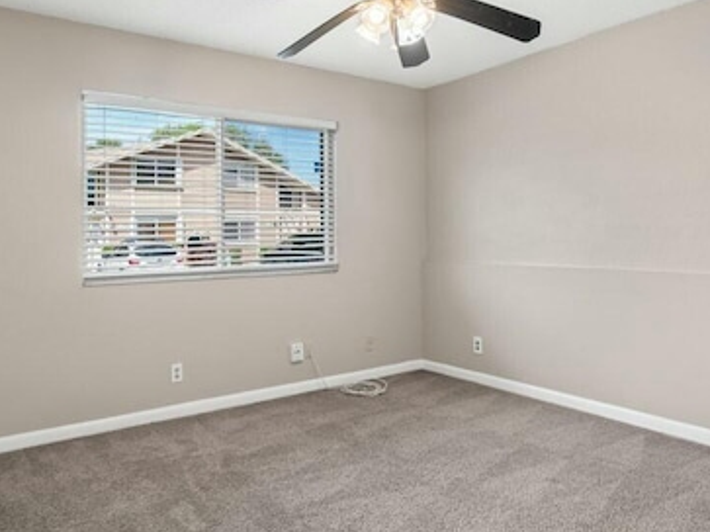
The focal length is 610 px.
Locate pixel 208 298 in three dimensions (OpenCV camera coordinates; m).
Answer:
(-0.96, 0.20, 4.06)

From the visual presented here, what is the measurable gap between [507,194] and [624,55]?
1231 millimetres

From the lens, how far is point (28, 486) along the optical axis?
2909 mm

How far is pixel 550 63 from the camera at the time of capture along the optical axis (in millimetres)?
4013

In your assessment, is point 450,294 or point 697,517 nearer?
point 697,517

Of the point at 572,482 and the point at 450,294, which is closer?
the point at 572,482

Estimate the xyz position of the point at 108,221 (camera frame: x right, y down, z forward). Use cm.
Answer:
(-148, -27, 370)

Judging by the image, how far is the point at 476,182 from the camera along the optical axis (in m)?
4.64

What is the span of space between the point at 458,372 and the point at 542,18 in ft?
8.79

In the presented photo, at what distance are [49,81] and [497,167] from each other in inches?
118

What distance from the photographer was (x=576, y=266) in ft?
12.9

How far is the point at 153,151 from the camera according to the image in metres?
3.82

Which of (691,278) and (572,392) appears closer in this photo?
(691,278)

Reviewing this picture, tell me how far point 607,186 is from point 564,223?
395 mm

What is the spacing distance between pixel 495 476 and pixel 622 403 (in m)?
1.21

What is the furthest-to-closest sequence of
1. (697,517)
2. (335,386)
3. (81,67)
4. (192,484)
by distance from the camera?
(335,386) > (81,67) > (192,484) > (697,517)

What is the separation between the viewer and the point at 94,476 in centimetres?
301

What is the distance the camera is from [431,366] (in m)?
5.08

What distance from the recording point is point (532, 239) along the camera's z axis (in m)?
4.23

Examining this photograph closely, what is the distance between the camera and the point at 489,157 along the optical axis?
14.8 ft

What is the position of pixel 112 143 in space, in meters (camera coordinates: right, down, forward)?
(-1.47, -0.75, 3.68)

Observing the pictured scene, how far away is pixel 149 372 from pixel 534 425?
2354 mm

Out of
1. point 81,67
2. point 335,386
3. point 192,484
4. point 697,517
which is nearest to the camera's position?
point 697,517
